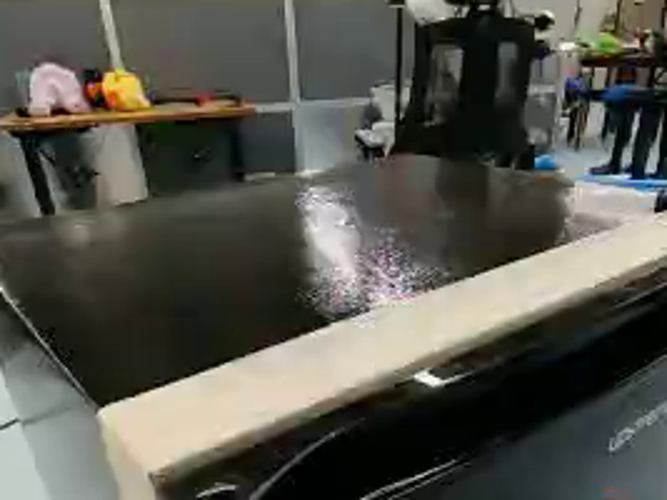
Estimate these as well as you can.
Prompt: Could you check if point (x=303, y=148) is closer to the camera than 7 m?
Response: yep

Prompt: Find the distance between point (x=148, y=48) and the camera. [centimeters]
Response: 305.4 cm

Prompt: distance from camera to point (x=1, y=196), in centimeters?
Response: 307.1 cm

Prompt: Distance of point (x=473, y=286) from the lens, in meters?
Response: 0.291 m

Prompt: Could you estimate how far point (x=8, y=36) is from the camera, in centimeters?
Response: 286.1 cm

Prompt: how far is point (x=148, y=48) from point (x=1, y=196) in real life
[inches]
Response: 39.2 in

